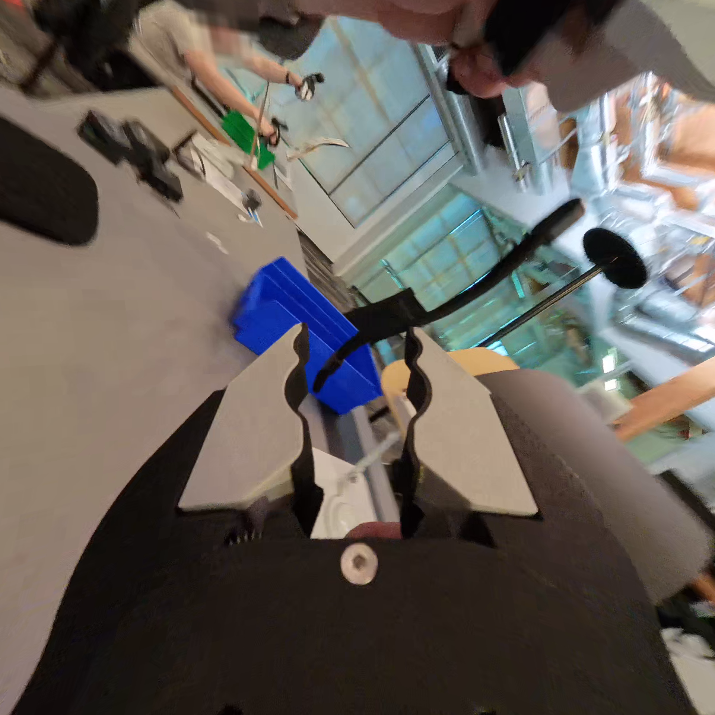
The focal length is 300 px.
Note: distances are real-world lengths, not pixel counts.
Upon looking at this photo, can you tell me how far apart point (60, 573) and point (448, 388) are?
10.20 inches

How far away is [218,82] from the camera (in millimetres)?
1518

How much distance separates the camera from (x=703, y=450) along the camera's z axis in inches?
107.89

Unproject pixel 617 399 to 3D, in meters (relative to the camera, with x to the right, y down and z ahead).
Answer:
(1.144, 0.186, 1.317)

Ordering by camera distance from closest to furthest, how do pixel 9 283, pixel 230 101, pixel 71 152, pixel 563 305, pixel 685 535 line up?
pixel 9 283 < pixel 685 535 < pixel 71 152 < pixel 230 101 < pixel 563 305

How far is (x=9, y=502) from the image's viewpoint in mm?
184

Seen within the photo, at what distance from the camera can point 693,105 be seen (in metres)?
2.240

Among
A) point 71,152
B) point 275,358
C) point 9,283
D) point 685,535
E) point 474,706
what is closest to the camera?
point 474,706

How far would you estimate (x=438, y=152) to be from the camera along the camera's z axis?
15.893 feet

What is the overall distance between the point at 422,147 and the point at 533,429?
5.618 m

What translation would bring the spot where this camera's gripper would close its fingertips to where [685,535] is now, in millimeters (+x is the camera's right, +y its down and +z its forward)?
(402, 233, 216)

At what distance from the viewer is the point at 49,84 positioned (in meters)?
1.846

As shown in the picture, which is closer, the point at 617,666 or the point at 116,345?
the point at 617,666

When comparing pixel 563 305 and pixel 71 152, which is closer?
pixel 71 152

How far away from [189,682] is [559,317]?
6035mm

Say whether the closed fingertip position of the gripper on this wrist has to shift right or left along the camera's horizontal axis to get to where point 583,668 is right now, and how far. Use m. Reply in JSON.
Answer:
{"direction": "right", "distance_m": 0.029}

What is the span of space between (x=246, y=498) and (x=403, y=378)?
0.379 m

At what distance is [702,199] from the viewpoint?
2.278 meters

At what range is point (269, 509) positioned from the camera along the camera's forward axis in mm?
66

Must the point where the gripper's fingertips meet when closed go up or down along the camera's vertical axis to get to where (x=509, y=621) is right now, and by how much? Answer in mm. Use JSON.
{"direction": "down", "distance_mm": 53}

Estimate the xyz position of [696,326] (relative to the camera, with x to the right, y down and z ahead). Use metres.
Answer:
(2.625, -0.244, 2.325)

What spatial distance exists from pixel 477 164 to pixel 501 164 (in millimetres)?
315

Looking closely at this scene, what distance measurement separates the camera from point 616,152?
246.9cm

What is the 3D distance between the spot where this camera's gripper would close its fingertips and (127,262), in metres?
0.400

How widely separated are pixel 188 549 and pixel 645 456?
4.318 meters

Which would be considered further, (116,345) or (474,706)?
(116,345)

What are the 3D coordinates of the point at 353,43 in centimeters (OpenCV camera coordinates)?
(-4.9, -397.1, 379.3)
